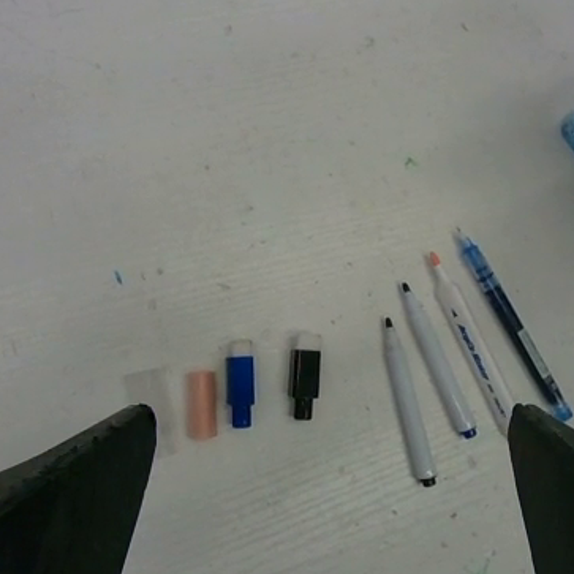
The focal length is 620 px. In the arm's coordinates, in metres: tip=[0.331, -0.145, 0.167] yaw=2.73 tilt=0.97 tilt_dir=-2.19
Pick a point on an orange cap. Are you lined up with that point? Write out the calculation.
Orange cap: pixel (203, 378)
Spot straight below the gripper: (259, 390)
Offset right in the picture ≈ -0.027 m
Offset up in the picture ≈ 0.006 m
Picture right, in the arm's axes = (cos(yaw), sin(yaw)) = (cos(2.73), sin(2.73)) = (-0.916, 0.400)
Picture up, in the arm's axes = (-sin(yaw), cos(yaw)) = (-0.400, -0.916)
Move = offset right × picture right + offset up × picture up = -0.027 × (-0.916, 0.400) + 0.006 × (-0.400, -0.916) = (0.022, -0.016) m
New position = tip + move = (0.331, -0.145) + (0.022, -0.016) = (0.353, -0.161) m
Distance to move = √(0.022² + (-0.016)²) = 0.027 m
Lined up (within 0.02 m)? 0.027 ≥ 0.02, so no
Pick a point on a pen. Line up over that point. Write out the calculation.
Pen: pixel (475, 256)
Spot straight below the gripper: (259, 390)
Offset right in the picture ≈ 0.113 m
Offset up in the picture ≈ 0.070 m
Picture right, in the arm's axes = (cos(yaw), sin(yaw)) = (cos(2.73), sin(2.73)) = (-0.916, 0.400)
Picture up, in the arm's axes = (-sin(yaw), cos(yaw)) = (-0.400, -0.916)
Move = offset right × picture right + offset up × picture up = 0.113 × (-0.916, 0.400) + 0.070 × (-0.400, -0.916) = (-0.132, -0.019) m
New position = tip + move = (0.331, -0.145) + (-0.132, -0.019) = (0.199, -0.164) m
Distance to move = √((-0.132)² + (-0.019)²) = 0.133 m
Lined up already (within 0.02 m)? 0.133 ≥ 0.02, so no
